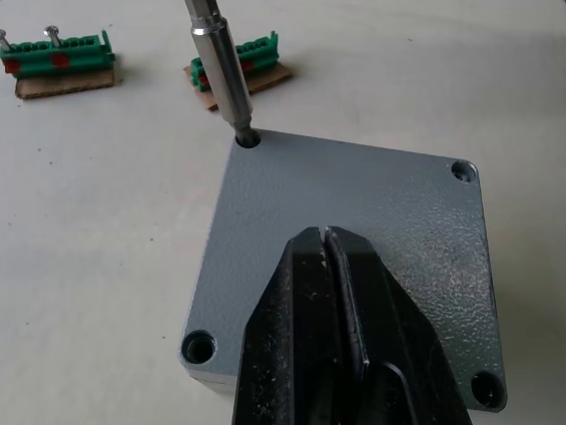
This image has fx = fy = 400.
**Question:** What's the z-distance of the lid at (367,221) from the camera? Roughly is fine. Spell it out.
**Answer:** eleven centimetres

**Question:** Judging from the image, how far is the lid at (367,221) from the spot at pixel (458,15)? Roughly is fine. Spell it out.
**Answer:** twenty-two centimetres

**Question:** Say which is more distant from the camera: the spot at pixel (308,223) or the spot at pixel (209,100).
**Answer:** the spot at pixel (209,100)

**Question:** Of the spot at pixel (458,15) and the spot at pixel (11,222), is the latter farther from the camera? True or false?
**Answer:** false

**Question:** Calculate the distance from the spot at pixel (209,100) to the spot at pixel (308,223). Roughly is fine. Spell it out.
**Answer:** twelve centimetres

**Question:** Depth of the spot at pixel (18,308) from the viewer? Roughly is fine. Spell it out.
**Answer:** fourteen centimetres

